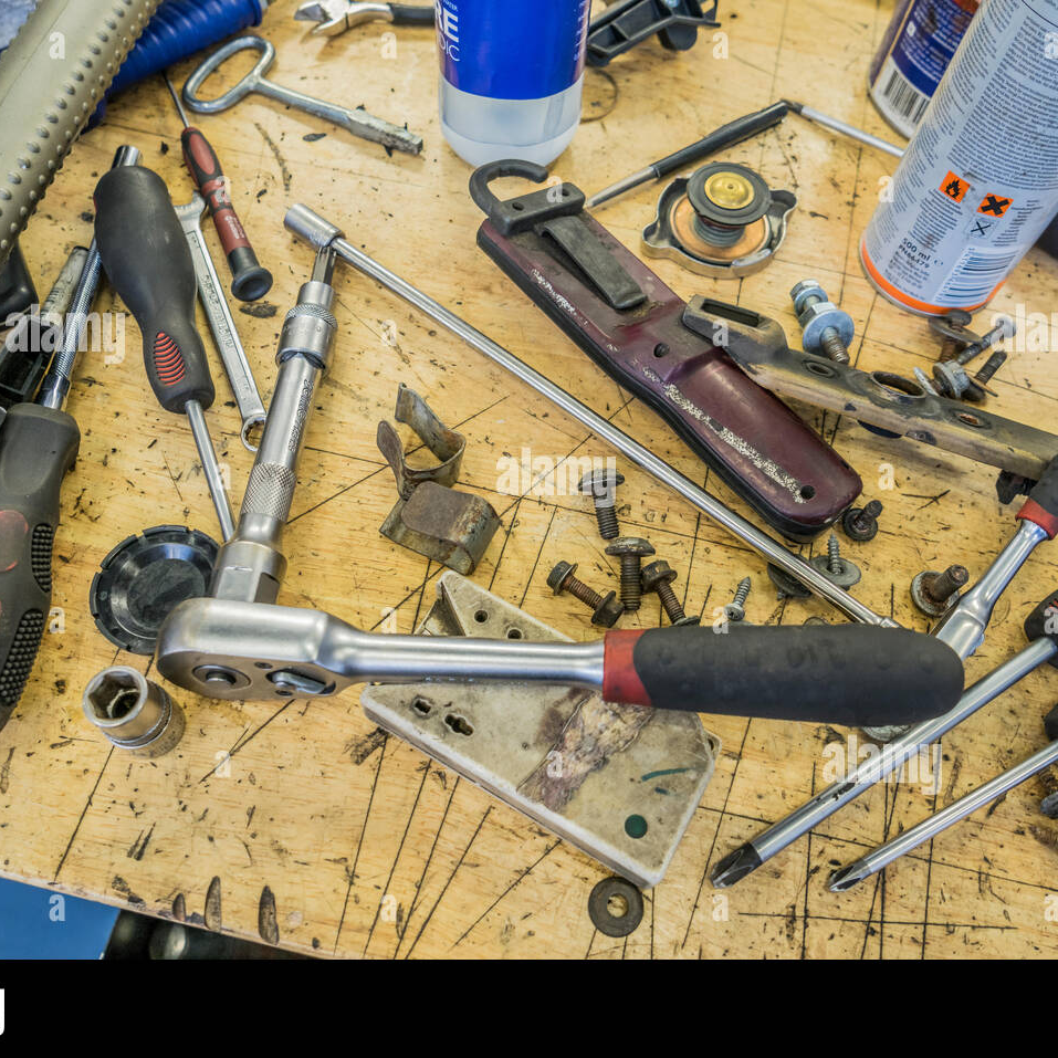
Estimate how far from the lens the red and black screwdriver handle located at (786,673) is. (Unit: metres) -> ~0.289 metres
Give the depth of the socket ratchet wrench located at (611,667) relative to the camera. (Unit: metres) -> ~0.294 metres
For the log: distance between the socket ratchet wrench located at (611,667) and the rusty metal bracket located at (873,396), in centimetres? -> ~15.9 centimetres
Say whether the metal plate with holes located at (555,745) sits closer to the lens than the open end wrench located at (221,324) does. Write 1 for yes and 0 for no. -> 1
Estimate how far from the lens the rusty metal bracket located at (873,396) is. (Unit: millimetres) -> ~374 millimetres
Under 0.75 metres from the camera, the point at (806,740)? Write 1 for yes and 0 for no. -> 1
